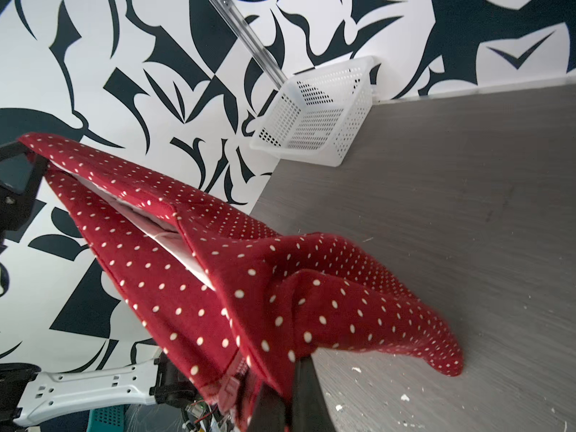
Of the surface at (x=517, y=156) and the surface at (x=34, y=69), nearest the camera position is the surface at (x=517, y=156).
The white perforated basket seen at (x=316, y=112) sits 79.9 centimeters from the camera.
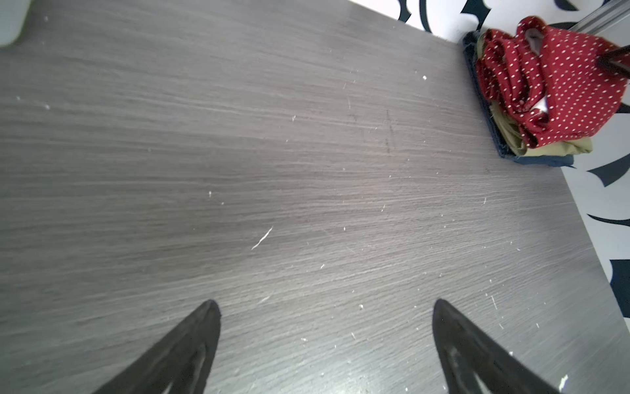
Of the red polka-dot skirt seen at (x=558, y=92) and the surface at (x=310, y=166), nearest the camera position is the surface at (x=310, y=166).
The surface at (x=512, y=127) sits 38.0 centimeters from the camera.
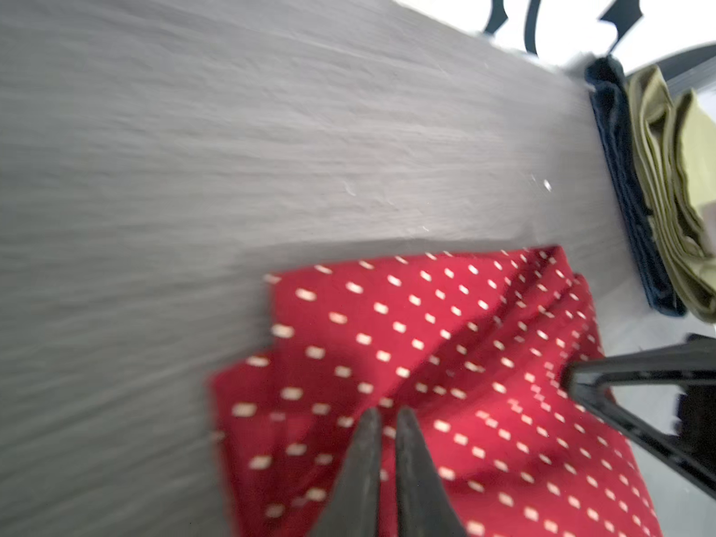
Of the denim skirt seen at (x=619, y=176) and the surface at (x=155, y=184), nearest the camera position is the surface at (x=155, y=184).
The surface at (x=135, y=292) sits 9.2 centimeters from the camera.
